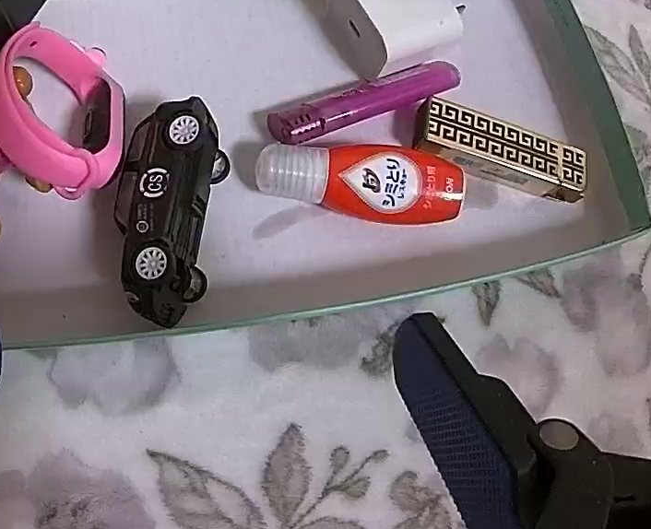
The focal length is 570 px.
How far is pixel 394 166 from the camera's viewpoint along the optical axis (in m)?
0.20

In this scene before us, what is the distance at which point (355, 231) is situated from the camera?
0.21 metres

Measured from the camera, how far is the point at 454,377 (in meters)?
0.10

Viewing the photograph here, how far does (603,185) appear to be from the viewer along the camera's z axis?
0.780 ft

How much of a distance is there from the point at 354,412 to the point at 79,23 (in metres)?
0.19

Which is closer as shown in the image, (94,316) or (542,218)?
(94,316)

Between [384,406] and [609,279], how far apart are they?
122mm

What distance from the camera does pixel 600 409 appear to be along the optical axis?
226mm

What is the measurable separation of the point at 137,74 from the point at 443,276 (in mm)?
143

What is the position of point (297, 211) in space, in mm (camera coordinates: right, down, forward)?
(-10, -19, 208)

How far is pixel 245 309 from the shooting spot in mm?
197

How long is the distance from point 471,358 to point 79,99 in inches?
7.13

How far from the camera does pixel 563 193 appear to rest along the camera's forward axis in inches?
9.00

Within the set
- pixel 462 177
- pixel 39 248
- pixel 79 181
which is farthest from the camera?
pixel 462 177

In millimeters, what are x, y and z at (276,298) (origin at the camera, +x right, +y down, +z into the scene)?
(-17, 12, 200)

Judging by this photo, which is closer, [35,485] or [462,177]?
[35,485]

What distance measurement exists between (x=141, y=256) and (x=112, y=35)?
10.5cm

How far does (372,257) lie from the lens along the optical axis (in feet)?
0.70

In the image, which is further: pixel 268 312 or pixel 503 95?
pixel 503 95

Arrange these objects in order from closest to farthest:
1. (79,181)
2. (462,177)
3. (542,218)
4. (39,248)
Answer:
(79,181) → (39,248) → (462,177) → (542,218)

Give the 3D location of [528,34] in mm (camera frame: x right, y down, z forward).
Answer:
(107, -108, 256)

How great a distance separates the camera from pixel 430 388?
107 mm

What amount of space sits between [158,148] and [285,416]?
3.98 inches
